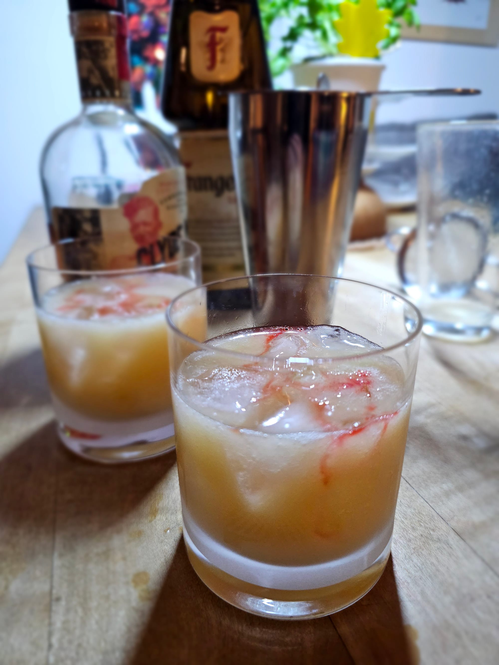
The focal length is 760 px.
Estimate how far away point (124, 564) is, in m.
0.29
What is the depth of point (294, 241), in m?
0.44
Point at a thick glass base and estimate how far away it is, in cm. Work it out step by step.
Position in the image: (284, 596)
Edge pixels: (200, 578), (364, 594)
Size in pixels = sqrt((364 - 200)^2 + (594 - 578)^2) = 165 px
Physical size: about 5.8 cm
Depth = focal length * physical size / size in pixels = 760 * 5.8 / 165 = 26.7 cm
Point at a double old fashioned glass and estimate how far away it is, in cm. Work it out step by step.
Position in the image: (289, 437)
Edge pixels: (287, 617), (295, 274)
Size in pixels = sqrt((295 - 287)^2 + (617 - 274)^2) = 343 px
Physical size: about 11.8 cm
Depth = focal length * physical size / size in pixels = 760 * 11.8 / 343 = 26.1 cm
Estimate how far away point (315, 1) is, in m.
0.58
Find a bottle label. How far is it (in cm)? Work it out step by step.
Position in the image: (212, 203)
Edge pixels: (201, 132), (223, 276)
Size in pixels = sqrt((223 - 201)^2 + (276 - 132)^2) = 146 px
Physical size: about 9.3 cm
Depth = focal length * physical size / size in pixels = 760 * 9.3 / 146 = 48.4 cm
